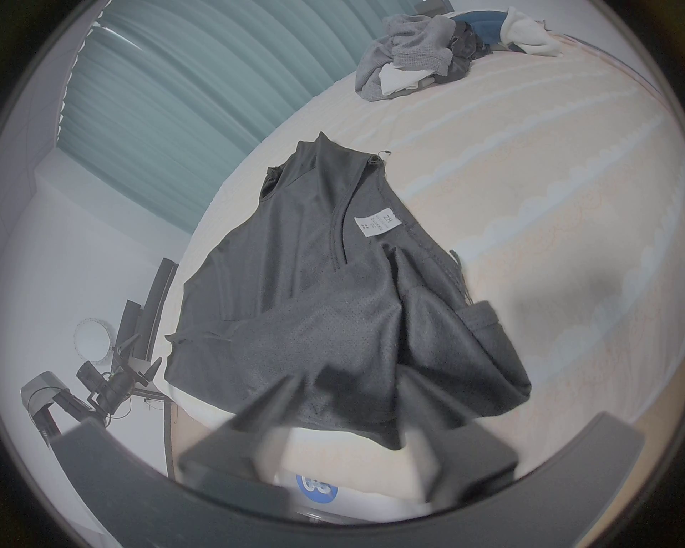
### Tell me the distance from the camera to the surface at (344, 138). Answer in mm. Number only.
262

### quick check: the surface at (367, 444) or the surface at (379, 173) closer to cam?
surface at (367, 444)

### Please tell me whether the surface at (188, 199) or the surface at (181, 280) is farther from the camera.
surface at (188, 199)

